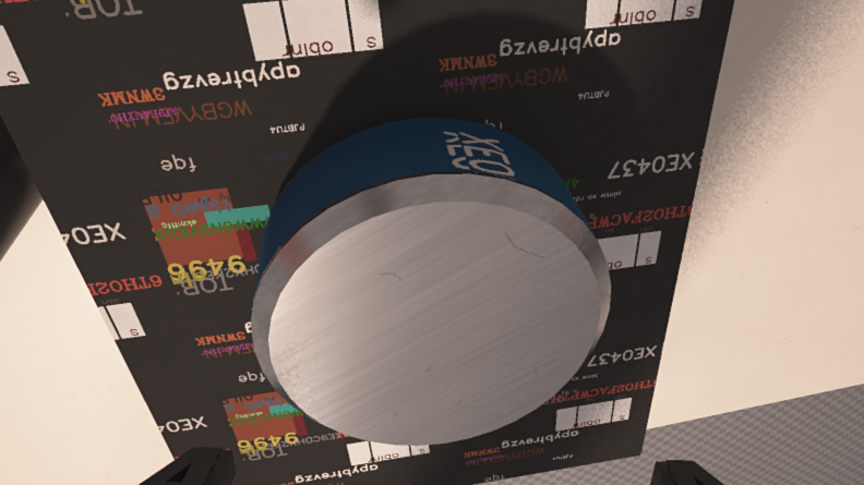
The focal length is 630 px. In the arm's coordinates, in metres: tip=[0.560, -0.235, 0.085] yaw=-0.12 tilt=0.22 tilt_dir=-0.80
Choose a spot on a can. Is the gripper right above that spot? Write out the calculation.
Can: at (426, 283)
Spot straight below the gripper: (415, 292)
Gap right in the image ≈ 0.003 m
Gap up in the image ≈ 0.002 m
Image right, in the arm's axes = (cos(yaw), sin(yaw)) = (cos(-0.12), sin(-0.12)) = (0.993, -0.120)
Image up, in the arm's axes = (-sin(yaw), cos(yaw)) = (0.120, 0.993)
Move = gap right × image right + gap up × image up = 0.003 × (0.993, -0.120) + 0.002 × (0.120, 0.993) = (0.003, 0.002) m
Goal = tip + move = (0.560, -0.235) + (0.003, 0.002) = (0.563, -0.233) m
Distance to move = √(0.003² + 0.002²) = 0.004 m
Lined up (within 0.02 m)? 0.004 < 0.02, so yes
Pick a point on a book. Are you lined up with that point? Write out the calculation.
Book: at (311, 59)
Spot straight below the gripper: (415, 292)
Gap right in the image ≈ -0.019 m
Gap up in the image ≈ 0.040 m
Image right, in the arm's axes = (cos(yaw), sin(yaw)) = (cos(-0.12), sin(-0.12)) = (0.993, -0.120)
Image up, in the arm's axes = (-sin(yaw), cos(yaw)) = (0.120, 0.993)
Move = gap right × image right + gap up × image up = -0.019 × (0.993, -0.120) + 0.040 × (0.120, 0.993) = (-0.014, 0.042) m
Goal = tip + move = (0.560, -0.235) + (-0.014, 0.042) = (0.546, -0.193) m
Distance to move = √((-0.014)² + 0.042²) = 0.044 m
Lined up (within 0.02 m)? 0.044 ≥ 0.02, so no
